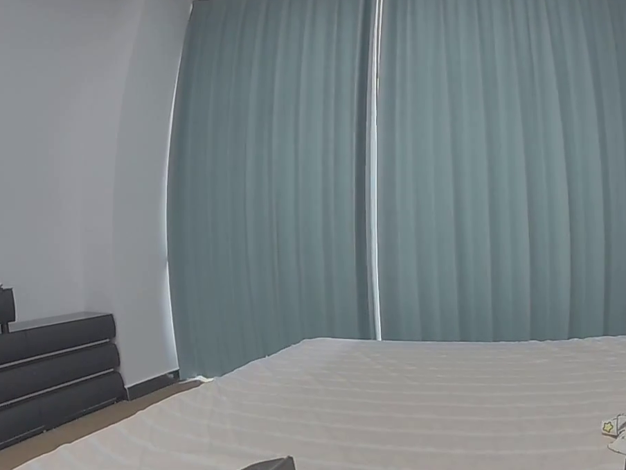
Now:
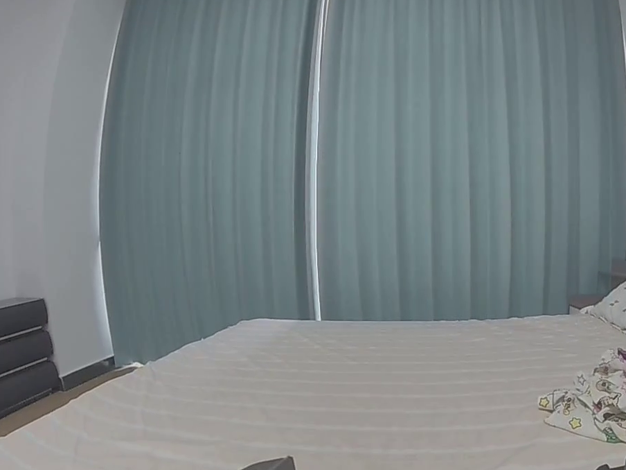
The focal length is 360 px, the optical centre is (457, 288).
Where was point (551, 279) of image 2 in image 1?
[612, 299]
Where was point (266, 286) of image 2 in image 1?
[328, 306]
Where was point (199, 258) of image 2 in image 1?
[263, 278]
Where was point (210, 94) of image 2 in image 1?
[271, 122]
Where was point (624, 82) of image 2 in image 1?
out of view
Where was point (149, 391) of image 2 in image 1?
[214, 405]
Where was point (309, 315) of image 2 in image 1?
[370, 335]
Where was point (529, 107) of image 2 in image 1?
[584, 125]
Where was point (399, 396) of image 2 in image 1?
[461, 418]
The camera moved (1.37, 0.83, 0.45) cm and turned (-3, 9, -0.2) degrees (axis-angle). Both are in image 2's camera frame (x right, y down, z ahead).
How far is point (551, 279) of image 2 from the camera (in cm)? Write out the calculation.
Match in image 1: (612, 299)
Lens distortion: too large to triangulate
Estimated depth ~ 200.0 cm
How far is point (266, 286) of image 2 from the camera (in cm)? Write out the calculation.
Match in image 1: (328, 306)
Lens distortion: too large to triangulate
Estimated depth ~ 185.0 cm
